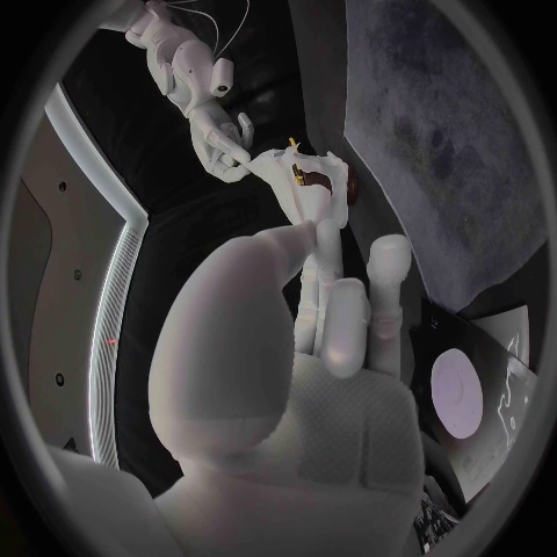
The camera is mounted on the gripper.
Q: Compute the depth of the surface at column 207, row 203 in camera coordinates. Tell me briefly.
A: Close to 984 mm.
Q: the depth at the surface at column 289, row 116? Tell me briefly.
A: The camera is 819 mm from the surface at column 289, row 116.
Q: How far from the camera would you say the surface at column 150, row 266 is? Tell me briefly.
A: It's roughly 968 mm from the lens.
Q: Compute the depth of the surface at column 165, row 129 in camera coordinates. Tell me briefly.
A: Approximately 707 mm.
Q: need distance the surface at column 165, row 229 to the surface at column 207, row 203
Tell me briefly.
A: I'd say 437 mm.
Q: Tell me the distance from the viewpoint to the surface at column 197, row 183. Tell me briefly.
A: Somewhere near 1114 mm.
